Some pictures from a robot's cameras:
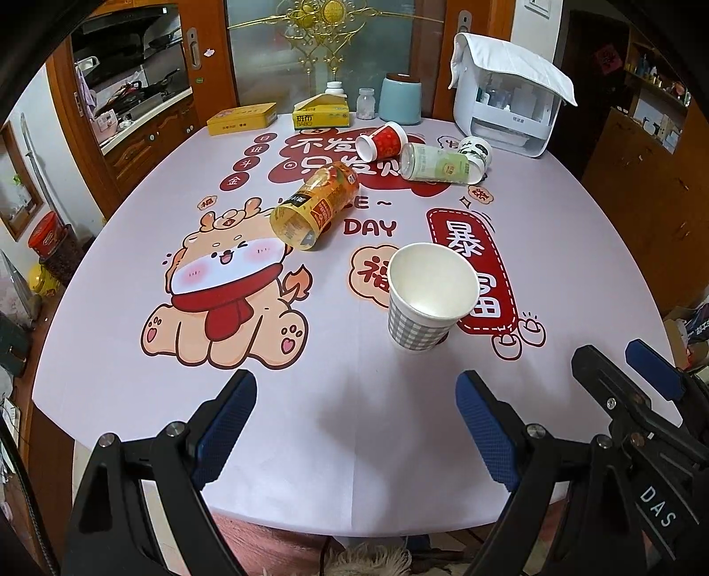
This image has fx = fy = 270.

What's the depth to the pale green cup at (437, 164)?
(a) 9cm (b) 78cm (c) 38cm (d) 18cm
(c) 38cm
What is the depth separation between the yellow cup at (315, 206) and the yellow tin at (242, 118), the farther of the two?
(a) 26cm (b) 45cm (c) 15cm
(a) 26cm
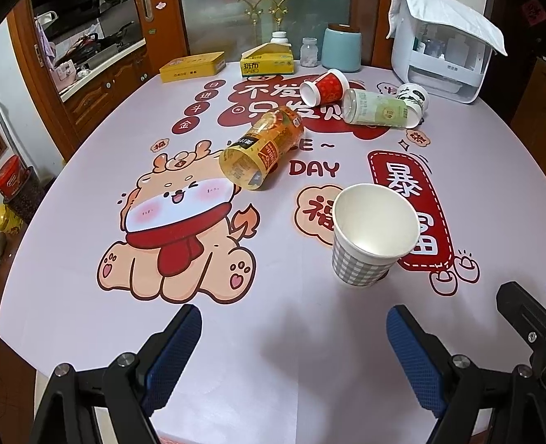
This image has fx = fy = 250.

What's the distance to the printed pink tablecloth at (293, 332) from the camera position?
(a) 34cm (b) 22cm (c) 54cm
(b) 22cm
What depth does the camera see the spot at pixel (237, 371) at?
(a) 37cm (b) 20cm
(b) 20cm
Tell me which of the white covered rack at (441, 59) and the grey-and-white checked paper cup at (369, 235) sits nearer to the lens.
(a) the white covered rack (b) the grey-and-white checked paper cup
(b) the grey-and-white checked paper cup
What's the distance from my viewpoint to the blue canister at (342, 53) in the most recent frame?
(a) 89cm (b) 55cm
(b) 55cm
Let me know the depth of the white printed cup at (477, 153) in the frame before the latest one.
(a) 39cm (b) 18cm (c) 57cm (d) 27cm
(a) 39cm
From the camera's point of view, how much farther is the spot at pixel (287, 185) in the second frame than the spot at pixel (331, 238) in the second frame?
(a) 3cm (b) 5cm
(b) 5cm
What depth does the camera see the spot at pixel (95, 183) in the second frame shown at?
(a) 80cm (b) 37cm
(b) 37cm
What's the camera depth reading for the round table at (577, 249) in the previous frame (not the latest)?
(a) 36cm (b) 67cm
(a) 36cm
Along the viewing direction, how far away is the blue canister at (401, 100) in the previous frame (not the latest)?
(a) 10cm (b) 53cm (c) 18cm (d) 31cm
(b) 53cm
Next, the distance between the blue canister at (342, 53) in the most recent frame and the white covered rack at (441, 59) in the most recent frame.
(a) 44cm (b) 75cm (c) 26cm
(c) 26cm
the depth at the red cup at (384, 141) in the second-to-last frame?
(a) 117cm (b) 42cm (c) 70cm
(b) 42cm
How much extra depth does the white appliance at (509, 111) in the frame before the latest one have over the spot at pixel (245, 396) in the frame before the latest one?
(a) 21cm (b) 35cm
(b) 35cm
